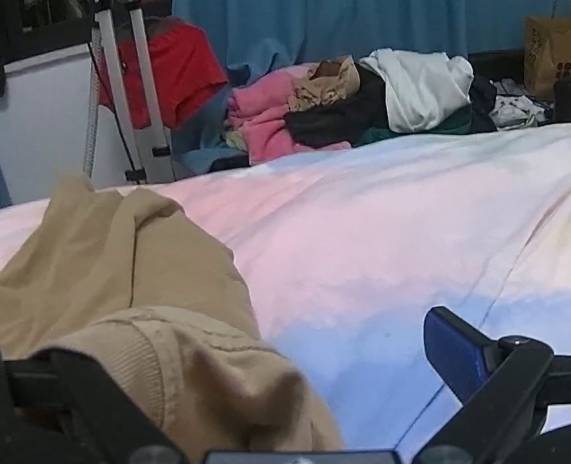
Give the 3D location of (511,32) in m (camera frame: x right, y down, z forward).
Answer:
(0.818, -0.712, 1.566)

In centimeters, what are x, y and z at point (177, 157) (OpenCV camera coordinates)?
(-31.1, -21.3, 140.4)

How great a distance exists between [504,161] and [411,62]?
0.726m

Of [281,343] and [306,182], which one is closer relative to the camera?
[281,343]

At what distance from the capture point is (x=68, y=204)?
475 millimetres

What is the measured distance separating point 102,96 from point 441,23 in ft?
3.711

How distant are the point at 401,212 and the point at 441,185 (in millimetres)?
74

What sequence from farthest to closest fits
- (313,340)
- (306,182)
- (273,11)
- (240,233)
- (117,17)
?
1. (273,11)
2. (117,17)
3. (306,182)
4. (240,233)
5. (313,340)

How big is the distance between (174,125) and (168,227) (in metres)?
0.970

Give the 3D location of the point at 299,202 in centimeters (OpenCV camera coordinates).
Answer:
(1.5, -3.0, 51.3)

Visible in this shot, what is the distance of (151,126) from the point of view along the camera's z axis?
4.170ft

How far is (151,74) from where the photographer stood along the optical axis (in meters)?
1.213

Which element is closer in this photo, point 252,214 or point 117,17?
point 252,214

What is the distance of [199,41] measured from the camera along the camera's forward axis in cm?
118.8

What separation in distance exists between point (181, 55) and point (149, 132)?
0.728 feet

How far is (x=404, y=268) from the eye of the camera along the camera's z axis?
1.314ft

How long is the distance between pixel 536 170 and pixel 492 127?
2.317ft

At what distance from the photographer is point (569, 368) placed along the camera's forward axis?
7.9cm

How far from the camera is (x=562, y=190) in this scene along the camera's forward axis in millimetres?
475

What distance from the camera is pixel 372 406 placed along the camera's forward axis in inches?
10.84

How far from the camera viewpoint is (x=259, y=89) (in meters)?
1.361

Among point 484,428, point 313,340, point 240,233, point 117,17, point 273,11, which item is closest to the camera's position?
point 484,428

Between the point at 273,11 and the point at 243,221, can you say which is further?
the point at 273,11
